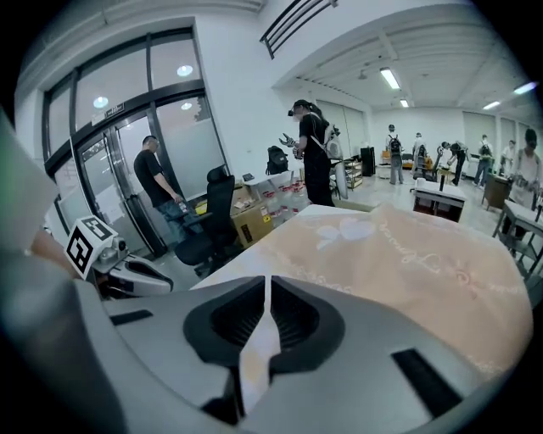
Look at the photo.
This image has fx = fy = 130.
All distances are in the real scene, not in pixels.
the spot at pixel 271,108 ↔ the spot at pixel 351,176 distance	2.8m.
the spot at pixel 271,108 or the spot at pixel 351,176 farther away	The spot at pixel 351,176.
the spot at pixel 374,176 vs the spot at pixel 261,150 farther	The spot at pixel 374,176.
the spot at pixel 374,176–the spot at pixel 261,150 distance	4.2m.
the spot at pixel 254,162–the spot at pixel 278,194 distance	0.7m.
depth to the spot at pixel 278,194	1.9m.
